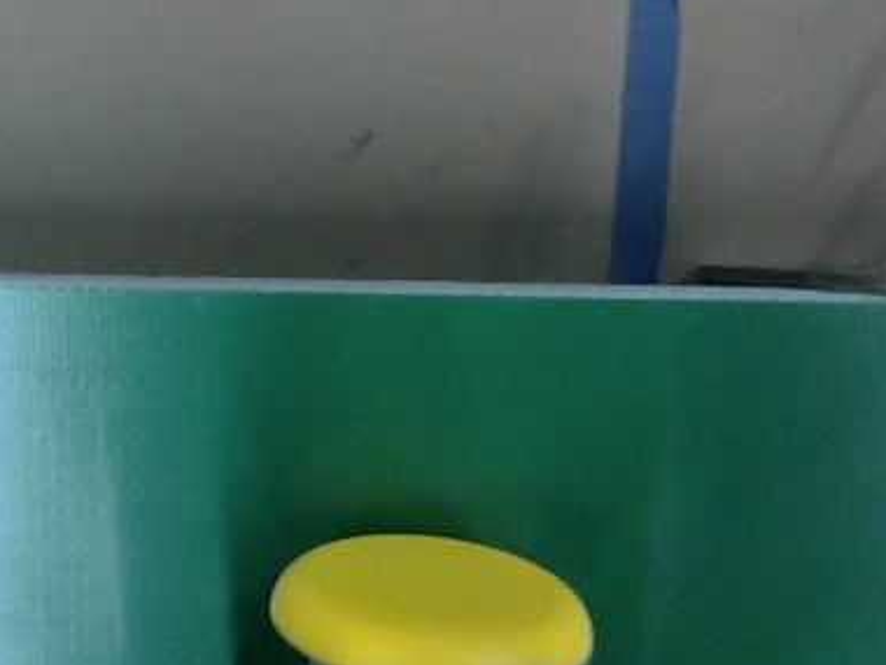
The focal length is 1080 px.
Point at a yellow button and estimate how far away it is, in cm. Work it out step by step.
Pixel: (430, 628)
Opposite edges: (278, 627), (591, 627)
Span in the image = 591 - 278 = 313 px
True span ≈ 4.0 cm
Depth = focal length * true span / span in the image = 1080 * 4.0 / 313 = 13.8 cm
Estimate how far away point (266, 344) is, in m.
0.15
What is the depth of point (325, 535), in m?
0.15
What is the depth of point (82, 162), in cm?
21.8
